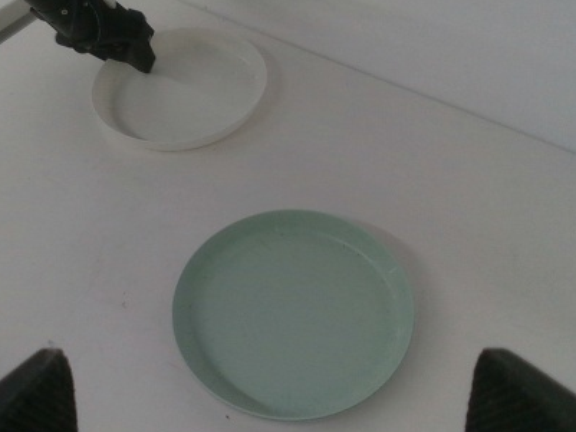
<question>closest to cam between the spot at (302,381) and the spot at (217,119)?</question>
<answer>The spot at (302,381).</answer>
<question>closest to cam between the spot at (219,23) and the spot at (503,116)?</question>
<answer>The spot at (503,116).</answer>
<question>closest to cam between the spot at (407,188) and the spot at (398,319)?</question>
<answer>The spot at (398,319).</answer>
<question>How far away from the viewer does the spot at (351,310) sit?</question>
<answer>Approximately 51.9 cm.</answer>
<question>how far is it the spot at (351,310) to the spot at (407,188)</question>
<answer>Approximately 13.8 cm.</answer>
